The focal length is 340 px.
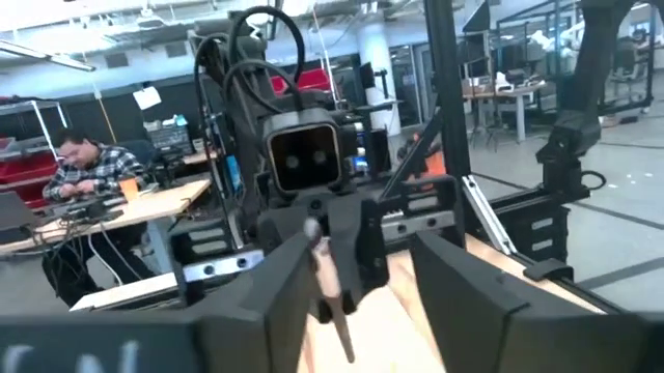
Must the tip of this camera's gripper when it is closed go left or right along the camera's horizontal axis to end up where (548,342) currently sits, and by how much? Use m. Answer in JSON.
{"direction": "right", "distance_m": 0.021}

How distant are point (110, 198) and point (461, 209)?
221.0 centimetres

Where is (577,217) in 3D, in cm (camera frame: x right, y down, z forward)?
(170.7, 19.6, 234.1)

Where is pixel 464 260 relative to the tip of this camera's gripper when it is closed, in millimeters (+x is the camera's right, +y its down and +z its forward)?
(21, -2, -29)

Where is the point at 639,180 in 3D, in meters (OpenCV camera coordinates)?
(2.515, -0.070, 2.743)

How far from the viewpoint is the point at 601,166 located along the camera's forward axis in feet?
10.600

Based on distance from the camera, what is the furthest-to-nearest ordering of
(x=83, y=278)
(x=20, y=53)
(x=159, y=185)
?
(x=20, y=53)
(x=159, y=185)
(x=83, y=278)

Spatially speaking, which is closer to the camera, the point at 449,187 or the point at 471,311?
the point at 471,311

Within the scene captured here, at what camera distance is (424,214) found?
0.689 feet

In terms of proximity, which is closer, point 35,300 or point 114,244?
point 114,244

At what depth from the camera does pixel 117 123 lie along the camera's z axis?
3.870 m

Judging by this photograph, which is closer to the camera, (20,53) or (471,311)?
(471,311)

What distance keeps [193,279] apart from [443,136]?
508mm

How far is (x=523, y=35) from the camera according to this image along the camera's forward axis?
4.256 m

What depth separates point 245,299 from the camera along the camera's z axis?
0.063 meters

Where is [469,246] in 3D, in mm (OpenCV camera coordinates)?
(231, 97, 574)

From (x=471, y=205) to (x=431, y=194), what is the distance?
0.423 meters

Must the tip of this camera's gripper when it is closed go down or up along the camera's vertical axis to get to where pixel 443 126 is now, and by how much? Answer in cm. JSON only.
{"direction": "up", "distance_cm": 12.9}

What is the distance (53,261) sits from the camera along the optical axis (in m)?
1.728

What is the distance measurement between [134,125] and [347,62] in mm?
2634

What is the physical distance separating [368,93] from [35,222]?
3.220 m

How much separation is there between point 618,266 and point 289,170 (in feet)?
7.124

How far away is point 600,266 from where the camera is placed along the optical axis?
1754mm

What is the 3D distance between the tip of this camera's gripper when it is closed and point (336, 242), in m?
0.051

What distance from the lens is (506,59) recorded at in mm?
4328

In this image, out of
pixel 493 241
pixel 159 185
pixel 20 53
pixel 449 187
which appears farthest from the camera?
pixel 20 53

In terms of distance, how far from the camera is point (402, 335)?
0.399m
